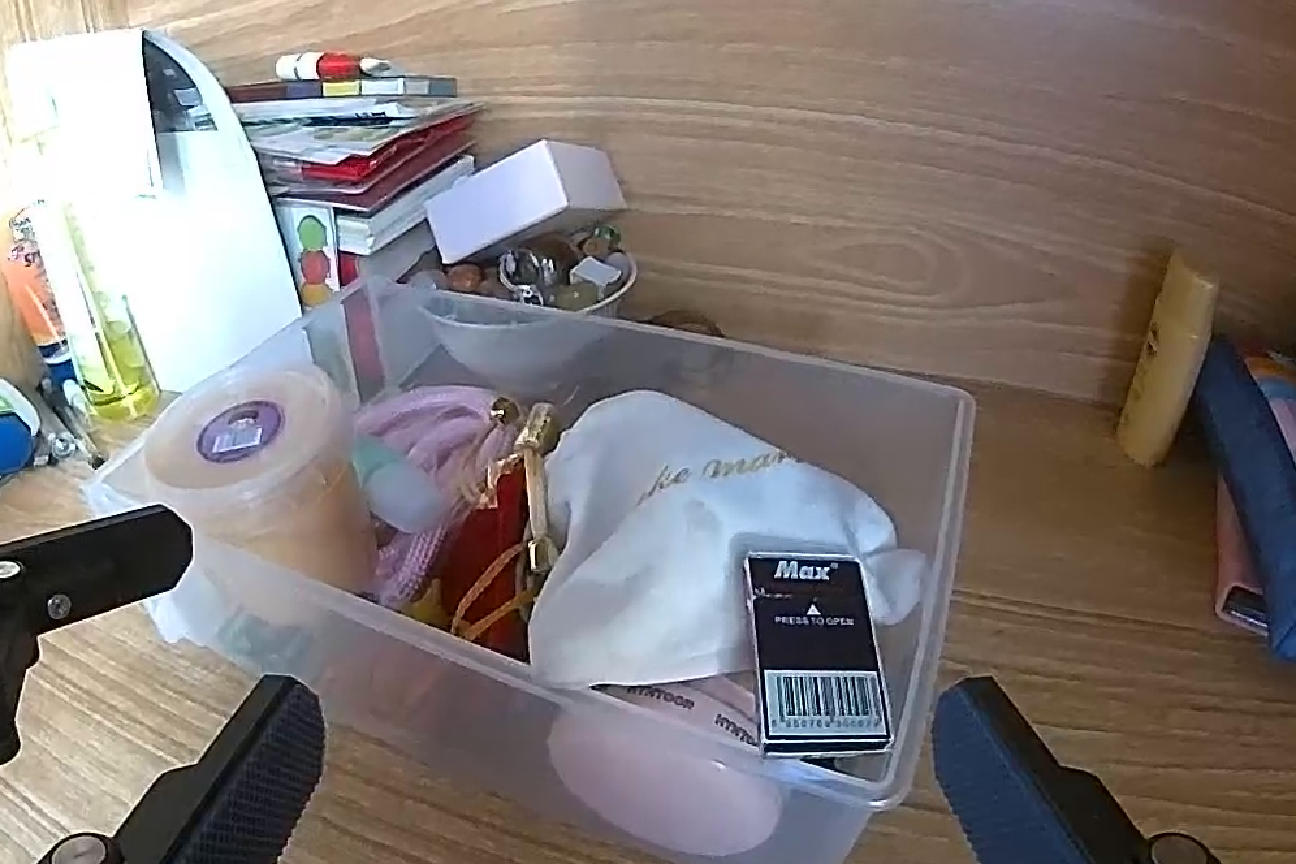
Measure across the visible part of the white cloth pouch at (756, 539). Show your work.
True span ≈ 8.7 cm
Edges: (560, 539), (895, 539)
Span in the image = 895 − 560 = 335 px
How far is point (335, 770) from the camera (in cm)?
22.9
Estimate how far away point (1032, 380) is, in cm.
38.1
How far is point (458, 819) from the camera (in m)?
0.216
